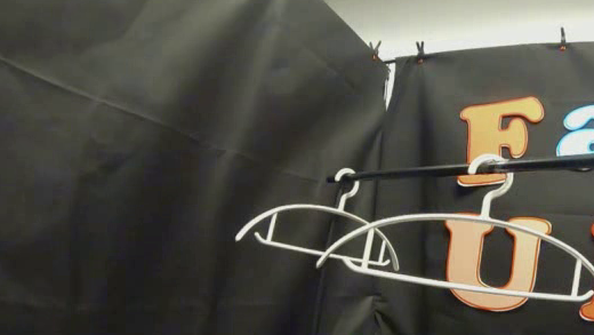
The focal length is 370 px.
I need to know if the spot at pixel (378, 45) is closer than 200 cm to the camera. yes
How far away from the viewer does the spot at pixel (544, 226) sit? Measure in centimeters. 74 cm
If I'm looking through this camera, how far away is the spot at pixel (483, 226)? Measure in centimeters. 88 cm
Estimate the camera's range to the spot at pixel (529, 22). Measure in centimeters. 167 cm
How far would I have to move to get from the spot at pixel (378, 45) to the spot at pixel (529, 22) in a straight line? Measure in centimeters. 107 cm
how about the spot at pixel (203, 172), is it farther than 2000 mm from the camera no
